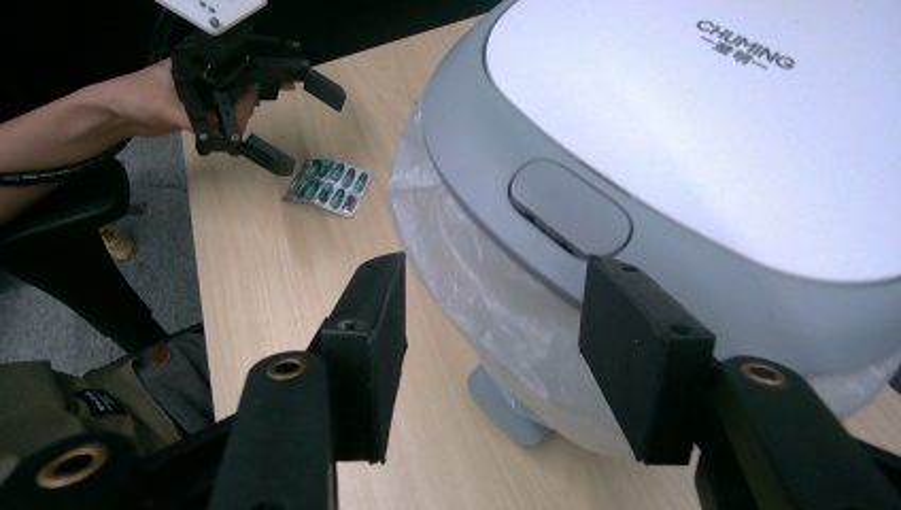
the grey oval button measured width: 21 millimetres
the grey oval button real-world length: 39 millimetres
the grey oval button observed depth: 144 millimetres
